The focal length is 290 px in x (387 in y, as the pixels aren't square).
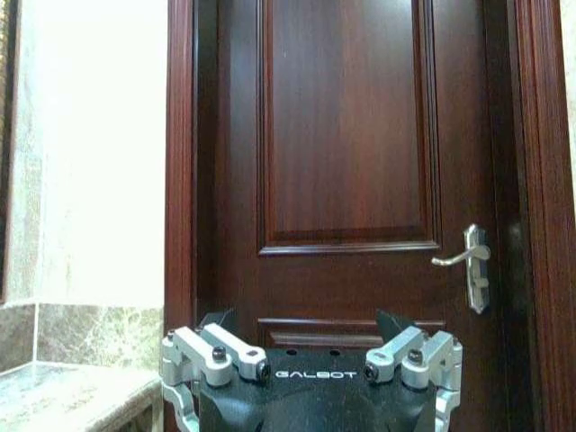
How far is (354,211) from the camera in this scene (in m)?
0.73

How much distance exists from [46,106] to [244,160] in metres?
0.58

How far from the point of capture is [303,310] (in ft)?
2.42

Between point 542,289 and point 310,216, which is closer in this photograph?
point 542,289

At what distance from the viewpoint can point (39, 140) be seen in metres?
0.80

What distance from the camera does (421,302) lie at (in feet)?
2.24

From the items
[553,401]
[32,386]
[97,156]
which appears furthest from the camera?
[97,156]

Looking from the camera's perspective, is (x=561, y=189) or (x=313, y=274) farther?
(x=313, y=274)

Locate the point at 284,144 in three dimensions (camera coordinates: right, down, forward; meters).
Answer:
(-0.021, -0.148, 0.778)

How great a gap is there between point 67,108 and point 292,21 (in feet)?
2.16

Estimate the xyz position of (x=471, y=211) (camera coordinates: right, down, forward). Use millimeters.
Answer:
(414, -11, 673)

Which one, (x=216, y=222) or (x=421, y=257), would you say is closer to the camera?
(x=421, y=257)

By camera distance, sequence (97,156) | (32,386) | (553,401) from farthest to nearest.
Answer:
1. (97,156)
2. (32,386)
3. (553,401)

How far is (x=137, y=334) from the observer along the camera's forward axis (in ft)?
2.28

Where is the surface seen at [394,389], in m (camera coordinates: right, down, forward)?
(0.041, 0.052, 0.117)

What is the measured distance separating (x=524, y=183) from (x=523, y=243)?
0.291 ft

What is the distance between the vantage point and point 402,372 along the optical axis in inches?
4.82

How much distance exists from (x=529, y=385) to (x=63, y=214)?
1.13m

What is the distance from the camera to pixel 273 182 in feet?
2.55

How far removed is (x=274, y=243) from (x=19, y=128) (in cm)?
70.5

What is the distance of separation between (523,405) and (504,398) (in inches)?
2.47

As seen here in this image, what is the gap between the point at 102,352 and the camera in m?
0.71

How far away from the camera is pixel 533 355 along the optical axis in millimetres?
547
